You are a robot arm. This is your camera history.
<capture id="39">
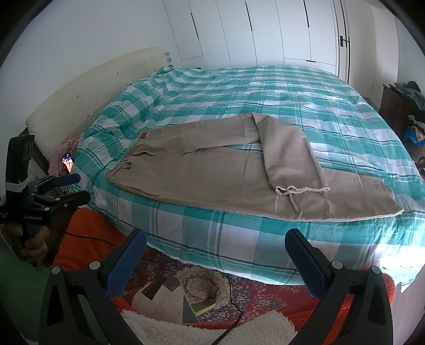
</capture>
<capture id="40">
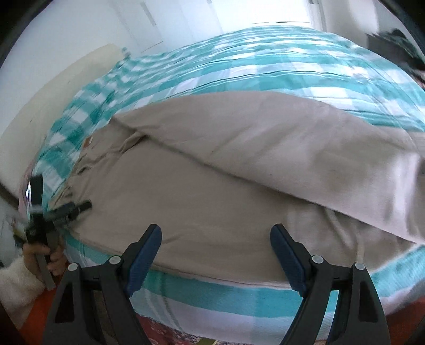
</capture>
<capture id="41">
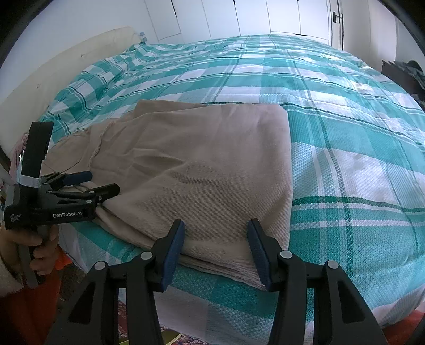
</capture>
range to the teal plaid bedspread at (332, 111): 0.200 m
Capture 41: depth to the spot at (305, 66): 0.338 m
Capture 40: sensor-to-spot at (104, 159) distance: 0.335 m
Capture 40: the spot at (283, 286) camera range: 0.085 m
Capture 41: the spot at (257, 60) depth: 0.412 m
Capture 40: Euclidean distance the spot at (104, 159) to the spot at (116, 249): 0.282 m
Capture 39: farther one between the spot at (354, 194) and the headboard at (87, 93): the headboard at (87, 93)
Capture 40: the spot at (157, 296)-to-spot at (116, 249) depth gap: 0.026 m
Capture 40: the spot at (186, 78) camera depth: 0.471 m
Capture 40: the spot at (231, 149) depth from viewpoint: 0.198 m
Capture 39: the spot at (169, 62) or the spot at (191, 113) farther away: the spot at (169, 62)
